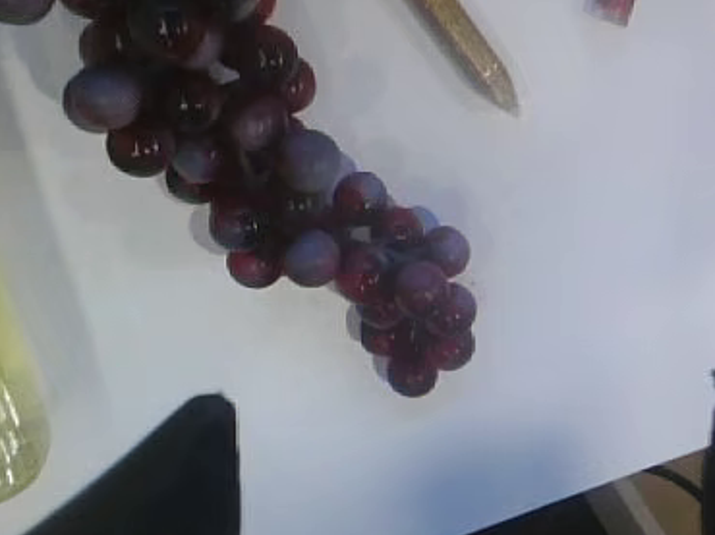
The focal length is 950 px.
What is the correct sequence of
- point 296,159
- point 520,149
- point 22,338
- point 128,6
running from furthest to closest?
point 520,149 → point 22,338 → point 296,159 → point 128,6

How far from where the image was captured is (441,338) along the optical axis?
32.8 centimetres

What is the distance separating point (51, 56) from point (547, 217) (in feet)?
0.604

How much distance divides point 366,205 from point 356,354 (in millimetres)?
64

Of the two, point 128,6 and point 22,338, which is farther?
point 22,338

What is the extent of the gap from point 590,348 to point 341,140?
0.134m

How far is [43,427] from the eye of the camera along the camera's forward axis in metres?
0.288

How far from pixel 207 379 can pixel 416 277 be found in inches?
3.33

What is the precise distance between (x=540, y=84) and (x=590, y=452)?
0.152 meters

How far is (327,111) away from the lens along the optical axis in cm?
33.2

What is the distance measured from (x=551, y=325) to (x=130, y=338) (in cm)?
15.8

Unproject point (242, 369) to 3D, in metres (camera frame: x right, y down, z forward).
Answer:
(-0.040, 0.035, 0.341)

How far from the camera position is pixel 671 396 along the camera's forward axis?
395mm

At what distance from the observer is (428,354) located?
0.334 metres

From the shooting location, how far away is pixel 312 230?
11.77 inches

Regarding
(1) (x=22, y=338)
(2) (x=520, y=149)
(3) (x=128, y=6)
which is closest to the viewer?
(3) (x=128, y=6)

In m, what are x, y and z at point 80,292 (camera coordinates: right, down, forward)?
(-0.089, 0.008, 0.321)

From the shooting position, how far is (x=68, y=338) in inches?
12.69

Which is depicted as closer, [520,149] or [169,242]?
[169,242]

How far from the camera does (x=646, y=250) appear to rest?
37.9cm

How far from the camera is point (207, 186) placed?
0.968 feet

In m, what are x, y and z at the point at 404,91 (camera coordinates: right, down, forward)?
(0.017, -0.063, 0.339)

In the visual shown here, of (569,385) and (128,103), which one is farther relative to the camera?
(569,385)
